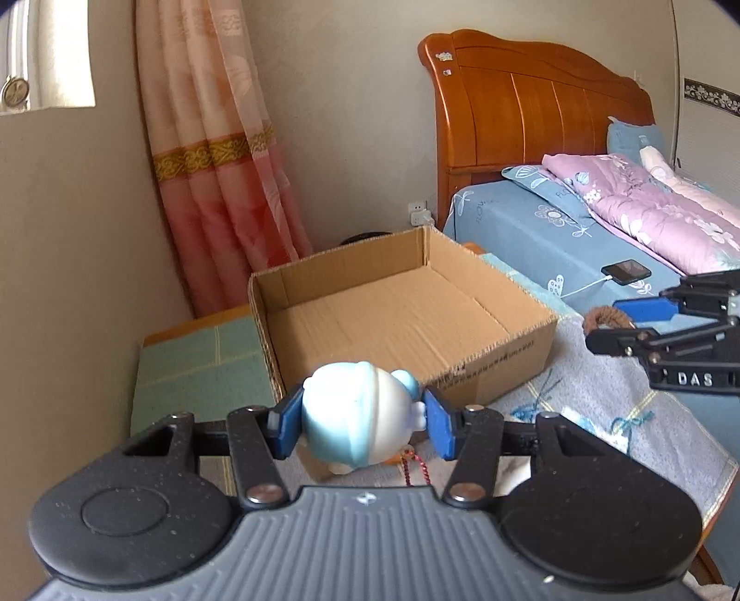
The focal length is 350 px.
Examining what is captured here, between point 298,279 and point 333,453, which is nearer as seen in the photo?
point 333,453

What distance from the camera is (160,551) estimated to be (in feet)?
0.125

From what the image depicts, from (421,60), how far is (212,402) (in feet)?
4.172

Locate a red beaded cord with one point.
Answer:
(416, 467)

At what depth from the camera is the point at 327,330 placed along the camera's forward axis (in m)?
0.396

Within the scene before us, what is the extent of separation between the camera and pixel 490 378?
275 millimetres

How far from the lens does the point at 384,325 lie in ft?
1.301

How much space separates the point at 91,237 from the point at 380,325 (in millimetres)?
389

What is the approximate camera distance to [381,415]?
122mm

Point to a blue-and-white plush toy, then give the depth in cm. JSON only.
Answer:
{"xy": [356, 421], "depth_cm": 11.8}

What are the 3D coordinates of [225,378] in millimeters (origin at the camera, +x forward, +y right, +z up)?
(361, -158, -77)

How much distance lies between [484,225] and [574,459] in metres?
1.078

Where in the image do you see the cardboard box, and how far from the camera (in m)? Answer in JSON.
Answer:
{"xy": [509, 365], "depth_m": 0.278}

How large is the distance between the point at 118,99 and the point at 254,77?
1.224 feet

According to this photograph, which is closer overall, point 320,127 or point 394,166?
point 320,127

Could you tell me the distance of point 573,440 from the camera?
80 millimetres

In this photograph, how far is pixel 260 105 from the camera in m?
0.733

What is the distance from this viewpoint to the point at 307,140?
42.68 inches

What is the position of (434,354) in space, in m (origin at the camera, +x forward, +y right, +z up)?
(0.346, 0.070, -0.045)

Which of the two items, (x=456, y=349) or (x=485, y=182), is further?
(x=485, y=182)
